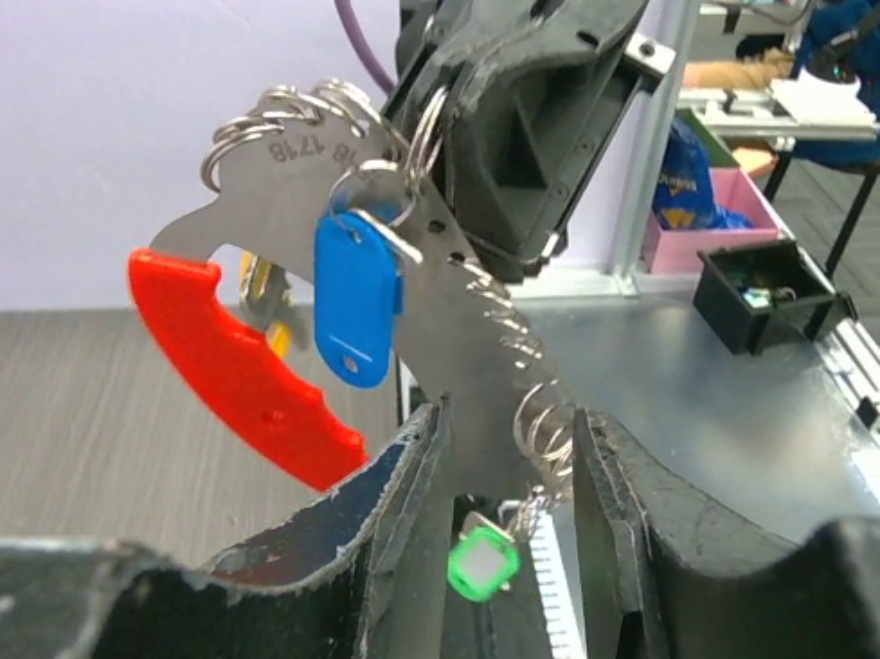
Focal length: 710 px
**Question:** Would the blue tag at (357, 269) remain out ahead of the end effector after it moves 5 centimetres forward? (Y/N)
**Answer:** N

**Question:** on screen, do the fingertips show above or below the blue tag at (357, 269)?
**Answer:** below

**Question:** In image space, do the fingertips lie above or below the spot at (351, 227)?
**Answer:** below

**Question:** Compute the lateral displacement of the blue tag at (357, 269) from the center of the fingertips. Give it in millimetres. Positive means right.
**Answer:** -34

